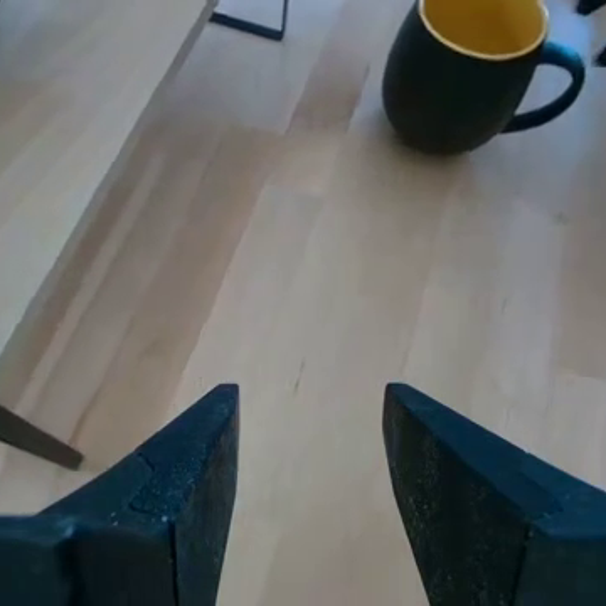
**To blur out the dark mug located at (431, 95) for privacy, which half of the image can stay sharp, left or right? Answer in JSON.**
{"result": "left"}

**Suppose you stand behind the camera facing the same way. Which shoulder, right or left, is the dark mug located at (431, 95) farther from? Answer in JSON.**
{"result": "left"}

